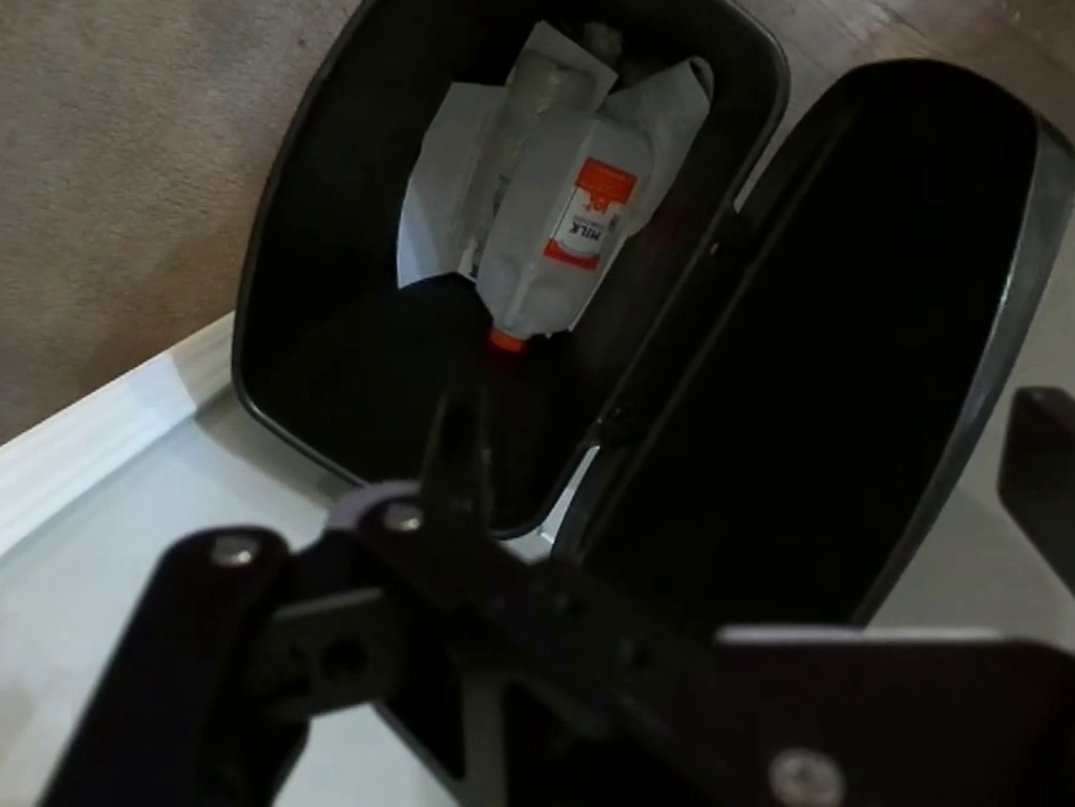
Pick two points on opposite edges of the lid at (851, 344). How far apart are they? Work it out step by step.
Real size ≈ 28.7 cm
Endpoints: (714, 624), (982, 77)
Size in pixels = √((982 - 714)² + (624 - 77)²) = 609 px
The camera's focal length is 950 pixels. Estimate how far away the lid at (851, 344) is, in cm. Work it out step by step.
Depth = focal length · real size / size in pixels = 950 · 28.7 / 609 = 44.8 cm
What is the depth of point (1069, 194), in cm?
34.2
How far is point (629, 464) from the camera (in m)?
0.65
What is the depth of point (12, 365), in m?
1.27
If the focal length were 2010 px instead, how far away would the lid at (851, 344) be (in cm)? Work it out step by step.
Depth = focal length · real size / size in pixels = 2010 · 28.7 / 609 = 94.7 cm
